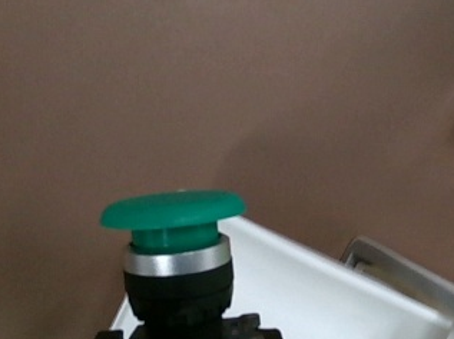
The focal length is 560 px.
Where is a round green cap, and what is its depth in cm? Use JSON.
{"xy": [168, 222], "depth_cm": 13.7}
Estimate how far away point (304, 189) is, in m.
0.422
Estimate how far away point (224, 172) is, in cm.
41.4
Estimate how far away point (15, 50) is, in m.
0.388
